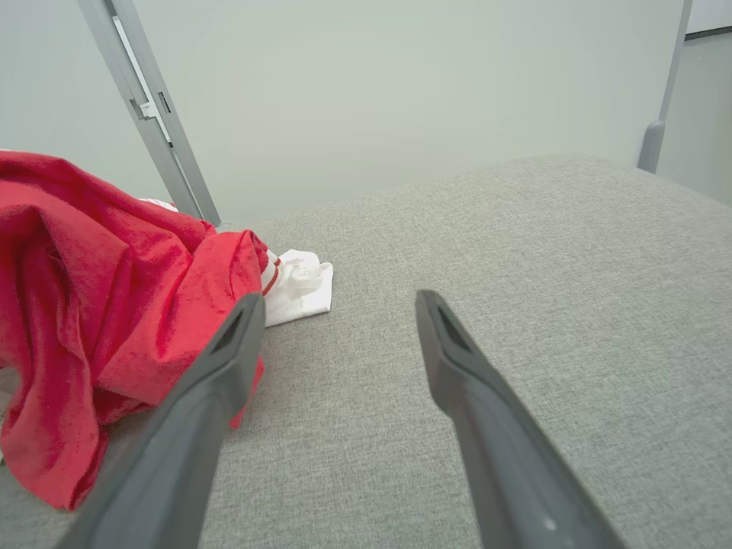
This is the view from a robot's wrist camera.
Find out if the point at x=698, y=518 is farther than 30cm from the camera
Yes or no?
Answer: no
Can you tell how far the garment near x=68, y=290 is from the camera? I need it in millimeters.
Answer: I'd say 168mm.
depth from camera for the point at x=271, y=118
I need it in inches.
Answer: 26.3in, roughly.
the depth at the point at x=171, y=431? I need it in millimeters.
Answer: Close to 63mm.
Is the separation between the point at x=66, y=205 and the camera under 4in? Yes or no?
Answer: no
